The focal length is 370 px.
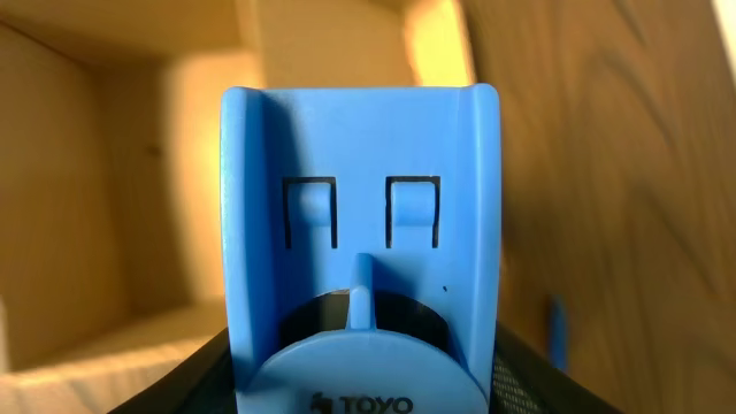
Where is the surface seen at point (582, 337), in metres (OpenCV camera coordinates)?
(0.168, 0.102, 0.286)

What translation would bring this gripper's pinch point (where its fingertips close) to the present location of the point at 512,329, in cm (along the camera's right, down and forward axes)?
(11.3, 6.0, 18.9)

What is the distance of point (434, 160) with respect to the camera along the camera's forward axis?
0.08 metres

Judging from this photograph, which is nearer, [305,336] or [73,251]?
[305,336]

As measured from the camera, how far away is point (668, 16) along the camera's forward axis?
0.958 feet

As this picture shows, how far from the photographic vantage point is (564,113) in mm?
287

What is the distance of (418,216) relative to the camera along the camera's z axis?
7.8 centimetres

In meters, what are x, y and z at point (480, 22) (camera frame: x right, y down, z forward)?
(0.089, -0.141, 0.286)

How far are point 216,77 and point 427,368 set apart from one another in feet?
0.89

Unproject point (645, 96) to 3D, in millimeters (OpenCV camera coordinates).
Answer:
(221, -86, 290)

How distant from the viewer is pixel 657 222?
289 millimetres

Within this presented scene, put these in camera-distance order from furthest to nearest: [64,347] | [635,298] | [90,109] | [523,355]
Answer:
[635,298] > [90,109] > [64,347] > [523,355]

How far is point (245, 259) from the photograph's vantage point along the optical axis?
2.73 inches

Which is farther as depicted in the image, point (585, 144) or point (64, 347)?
point (585, 144)

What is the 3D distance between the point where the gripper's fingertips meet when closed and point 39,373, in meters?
0.18

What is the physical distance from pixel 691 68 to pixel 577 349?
0.783 feet

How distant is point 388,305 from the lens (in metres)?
0.08

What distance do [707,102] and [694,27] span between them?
6.1 cm

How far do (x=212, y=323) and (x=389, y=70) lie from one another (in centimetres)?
19.9

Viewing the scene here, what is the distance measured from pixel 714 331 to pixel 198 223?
406mm

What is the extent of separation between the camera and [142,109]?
0.897 feet

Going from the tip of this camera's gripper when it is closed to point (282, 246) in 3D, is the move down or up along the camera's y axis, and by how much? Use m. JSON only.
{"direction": "up", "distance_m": 0.026}

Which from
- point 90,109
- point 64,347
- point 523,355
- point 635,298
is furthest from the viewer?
point 635,298

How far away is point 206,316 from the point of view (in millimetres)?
247

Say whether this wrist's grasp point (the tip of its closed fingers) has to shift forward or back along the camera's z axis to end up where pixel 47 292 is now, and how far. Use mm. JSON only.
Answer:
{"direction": "forward", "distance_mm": 105}

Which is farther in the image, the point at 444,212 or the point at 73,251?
the point at 73,251

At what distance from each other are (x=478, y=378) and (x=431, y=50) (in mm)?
240
